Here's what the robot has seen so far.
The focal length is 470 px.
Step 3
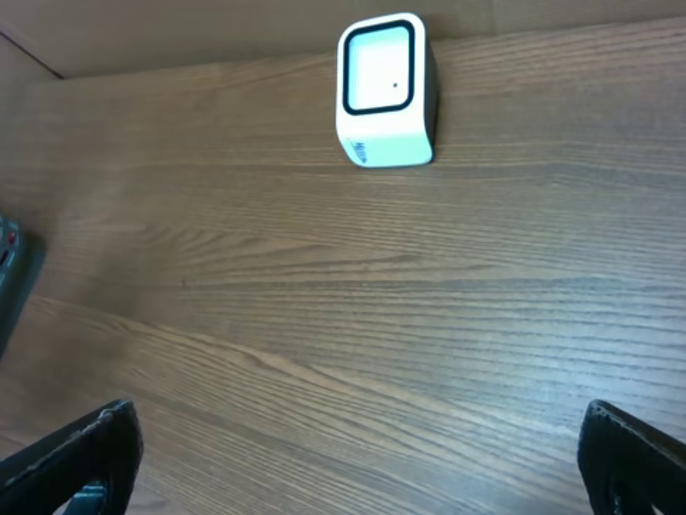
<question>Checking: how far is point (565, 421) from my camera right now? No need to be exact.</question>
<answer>Roughly 34 cm.</answer>
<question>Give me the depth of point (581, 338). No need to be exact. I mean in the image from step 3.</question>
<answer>35 cm, roughly.</answer>
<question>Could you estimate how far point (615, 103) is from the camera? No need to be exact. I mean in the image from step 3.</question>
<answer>Point (615, 103) sits about 40 cm away.</answer>
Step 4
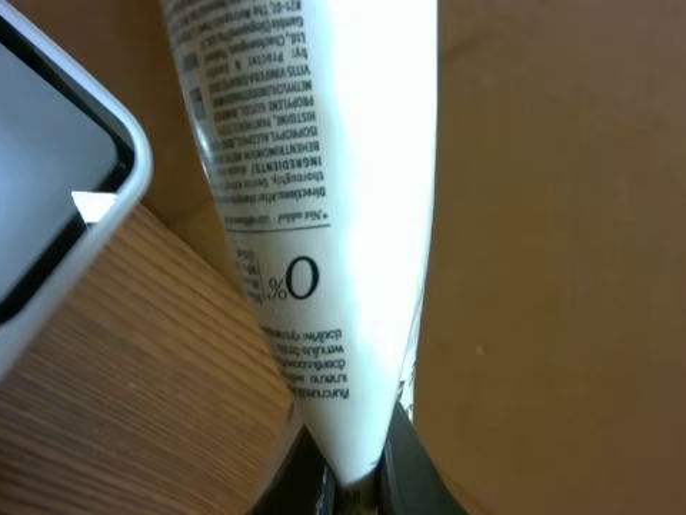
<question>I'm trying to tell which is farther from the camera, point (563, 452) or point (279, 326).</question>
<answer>My answer is point (563, 452).</answer>
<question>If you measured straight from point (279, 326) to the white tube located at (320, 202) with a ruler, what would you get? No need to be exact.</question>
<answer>Roughly 2 cm in a straight line.</answer>
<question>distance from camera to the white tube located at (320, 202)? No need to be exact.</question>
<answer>It's roughly 6 cm from the lens.</answer>
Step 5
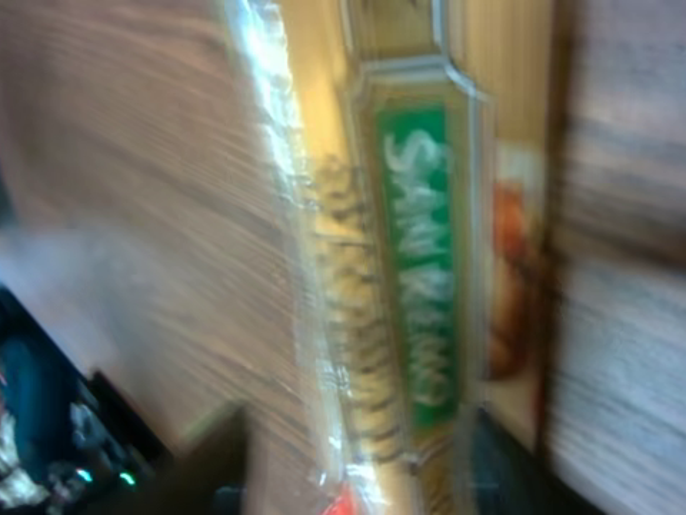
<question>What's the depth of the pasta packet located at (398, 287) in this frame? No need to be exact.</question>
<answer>Its depth is about 9 cm.</answer>
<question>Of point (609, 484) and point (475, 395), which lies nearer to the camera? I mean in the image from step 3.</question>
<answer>Point (609, 484) is closer.</answer>
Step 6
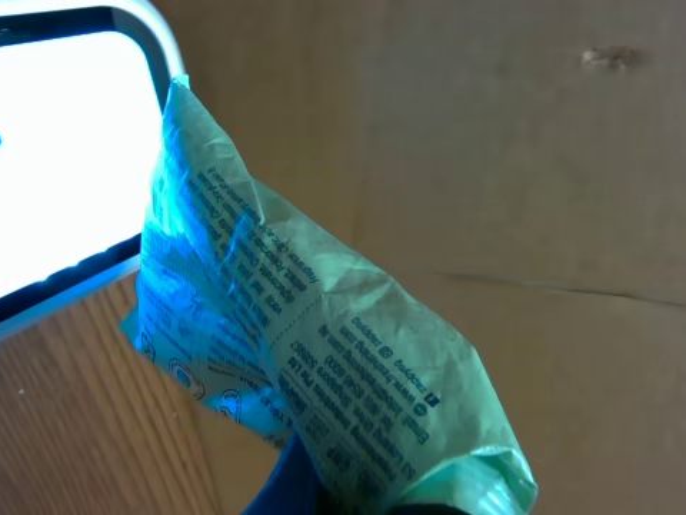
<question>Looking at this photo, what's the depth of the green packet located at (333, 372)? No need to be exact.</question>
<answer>Somewhere near 7 cm.</answer>
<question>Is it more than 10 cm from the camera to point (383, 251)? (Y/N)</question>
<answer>Y</answer>
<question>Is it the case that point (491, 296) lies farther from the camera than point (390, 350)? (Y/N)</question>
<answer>Y</answer>
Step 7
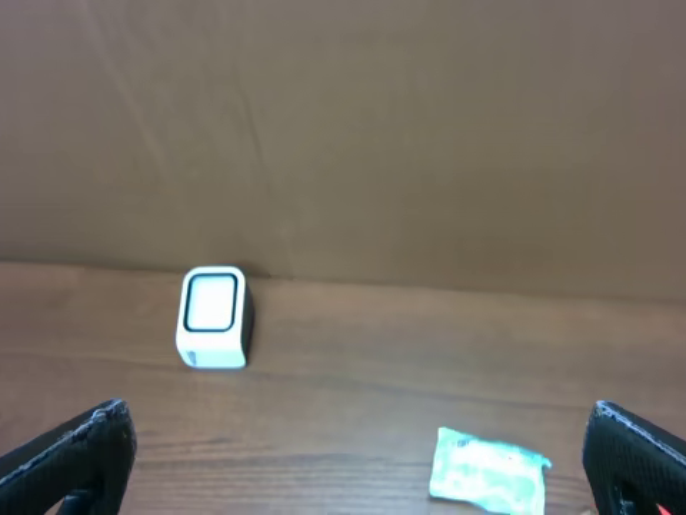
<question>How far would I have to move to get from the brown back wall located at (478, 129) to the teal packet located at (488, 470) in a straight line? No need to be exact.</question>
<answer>Straight line: 38 cm.</answer>
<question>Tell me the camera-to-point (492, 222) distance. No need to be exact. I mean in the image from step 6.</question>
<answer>Close to 21 cm.</answer>
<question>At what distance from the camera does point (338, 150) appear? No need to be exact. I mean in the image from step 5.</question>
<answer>Approximately 9 cm.</answer>
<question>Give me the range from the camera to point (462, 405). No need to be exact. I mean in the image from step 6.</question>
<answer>7 cm.</answer>
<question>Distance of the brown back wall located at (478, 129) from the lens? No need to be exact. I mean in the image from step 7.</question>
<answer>Roughly 49 cm from the viewpoint.</answer>
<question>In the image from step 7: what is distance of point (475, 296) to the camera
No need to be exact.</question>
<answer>Maybe 69 cm.</answer>
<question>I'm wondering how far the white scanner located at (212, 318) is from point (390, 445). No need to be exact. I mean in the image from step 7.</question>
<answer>Straight line: 29 cm.</answer>
